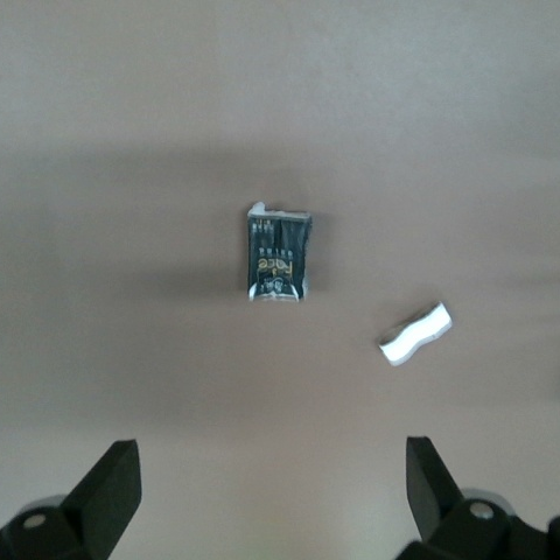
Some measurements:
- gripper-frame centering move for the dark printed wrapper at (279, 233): Left 7 millimetres, up 74 millimetres.
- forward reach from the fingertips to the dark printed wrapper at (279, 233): 222 millimetres.
